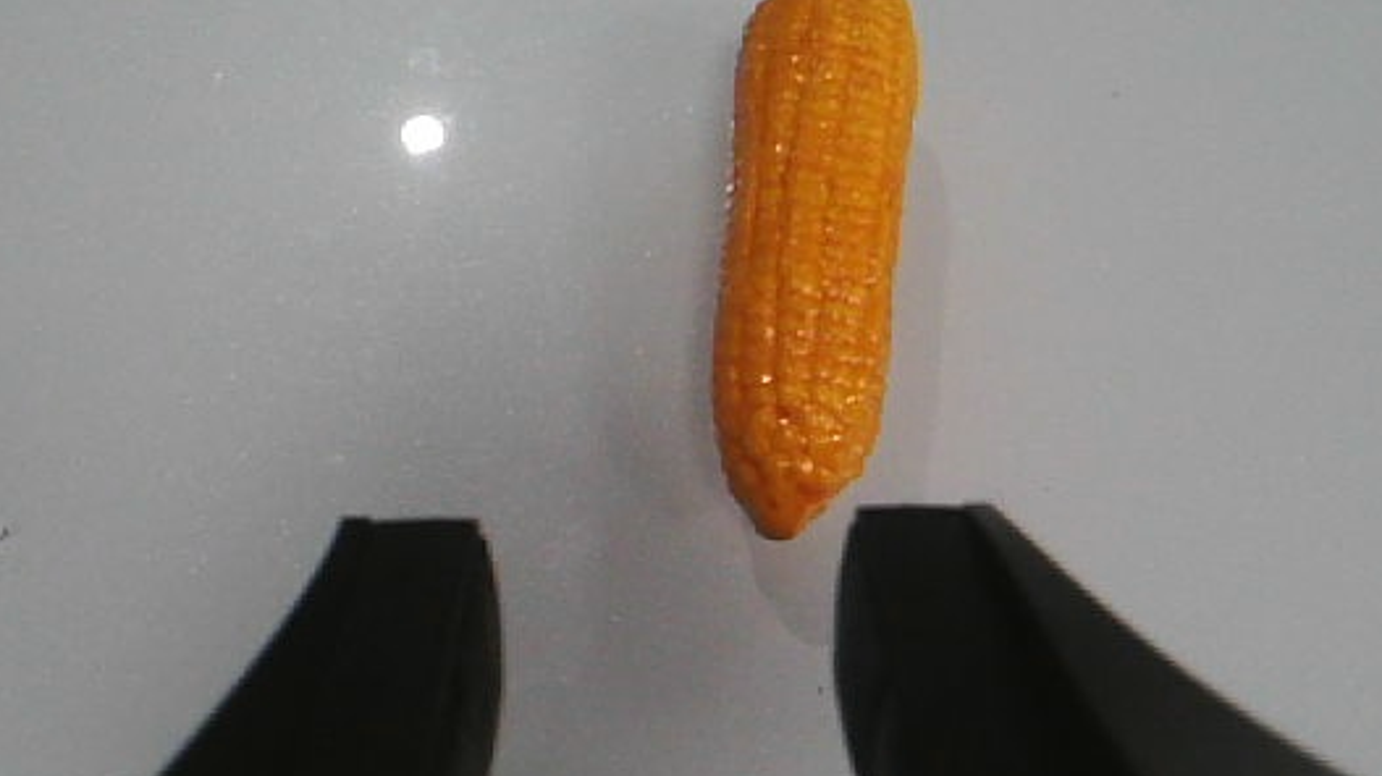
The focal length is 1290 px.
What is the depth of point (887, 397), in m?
0.310
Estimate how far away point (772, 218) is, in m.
0.287
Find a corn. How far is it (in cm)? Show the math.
Pixel: (827, 64)
Edges: (724, 249), (891, 263)
Size in the image = sqrt((891 - 724)^2 + (263 - 249)^2) = 168 px
Actual size: about 3.7 cm
Distance from the camera = focal length * actual size / size in the image = 1290 * 3.7 / 168 = 28.4 cm
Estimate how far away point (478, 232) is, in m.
0.332
